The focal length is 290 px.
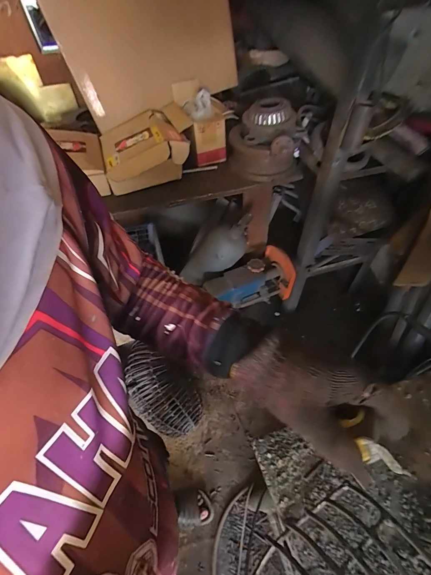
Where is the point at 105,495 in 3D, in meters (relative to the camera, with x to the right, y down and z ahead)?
(-0.084, 0.158, 0.225)

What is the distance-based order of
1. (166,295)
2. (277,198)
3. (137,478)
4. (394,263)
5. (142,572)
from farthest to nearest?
(277,198) → (394,263) → (166,295) → (137,478) → (142,572)

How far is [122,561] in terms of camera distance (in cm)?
22.1

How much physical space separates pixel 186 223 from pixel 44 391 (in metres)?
1.591

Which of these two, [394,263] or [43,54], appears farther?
[43,54]

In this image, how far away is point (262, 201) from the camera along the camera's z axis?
3.277 feet

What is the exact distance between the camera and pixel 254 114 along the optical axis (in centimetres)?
86.6

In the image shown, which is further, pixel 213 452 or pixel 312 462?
pixel 213 452

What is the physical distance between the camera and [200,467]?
1127 millimetres

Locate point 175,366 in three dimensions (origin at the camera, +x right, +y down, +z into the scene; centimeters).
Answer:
(-16.4, 32.3, 120.0)

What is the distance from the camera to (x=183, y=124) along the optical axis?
0.932 m

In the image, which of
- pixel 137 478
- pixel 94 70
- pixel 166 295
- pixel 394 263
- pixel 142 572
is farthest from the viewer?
pixel 394 263

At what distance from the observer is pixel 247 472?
1.110m

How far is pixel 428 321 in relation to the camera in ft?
3.766

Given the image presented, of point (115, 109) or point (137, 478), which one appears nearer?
point (137, 478)

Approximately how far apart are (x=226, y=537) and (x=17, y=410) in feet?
3.778

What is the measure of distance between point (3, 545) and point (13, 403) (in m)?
0.088

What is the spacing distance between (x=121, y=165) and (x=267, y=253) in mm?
659

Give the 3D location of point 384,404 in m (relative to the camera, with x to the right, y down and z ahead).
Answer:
(0.153, 0.105, 0.267)

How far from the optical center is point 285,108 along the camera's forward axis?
0.903m

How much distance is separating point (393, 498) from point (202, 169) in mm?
950

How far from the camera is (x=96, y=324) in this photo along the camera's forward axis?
0.236 metres

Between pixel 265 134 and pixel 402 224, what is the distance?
65.7 centimetres
